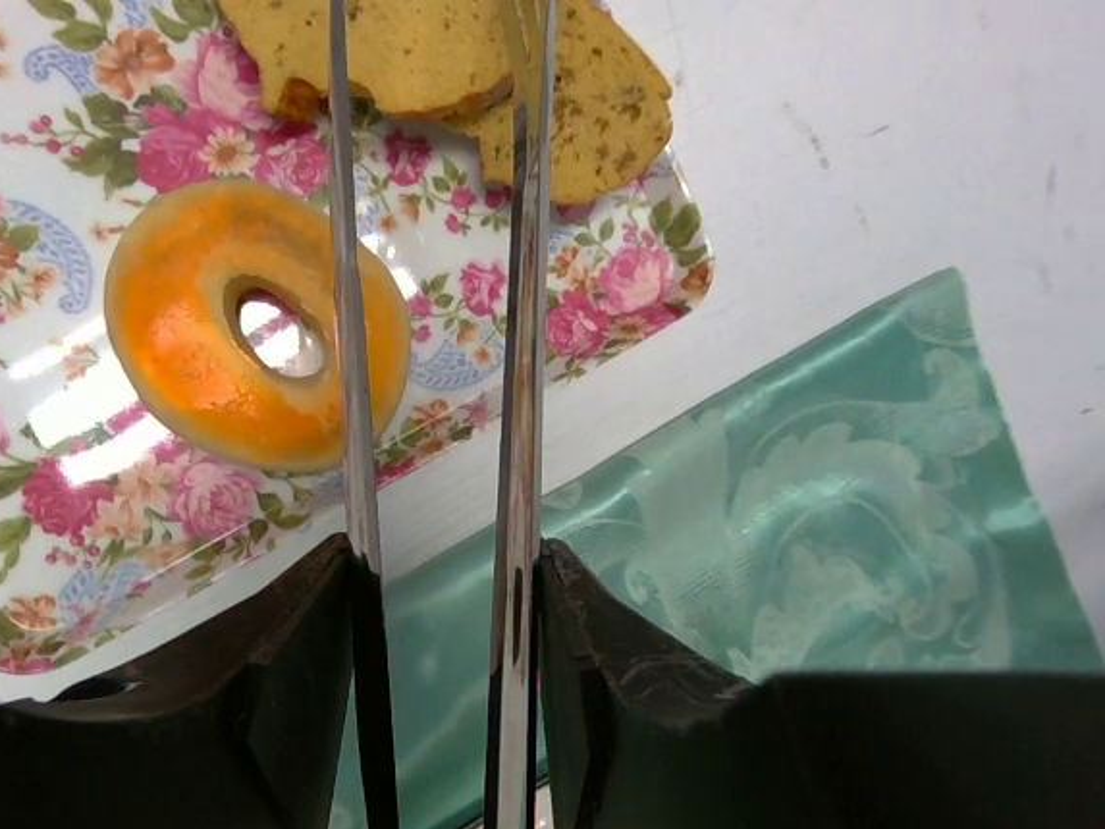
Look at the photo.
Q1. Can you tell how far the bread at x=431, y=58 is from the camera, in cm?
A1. About 22.9 cm.

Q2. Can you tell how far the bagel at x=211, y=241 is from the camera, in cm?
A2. About 22.2 cm.

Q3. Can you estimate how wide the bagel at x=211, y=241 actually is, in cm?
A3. About 6.6 cm.

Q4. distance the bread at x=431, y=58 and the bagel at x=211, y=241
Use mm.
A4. About 87 mm.

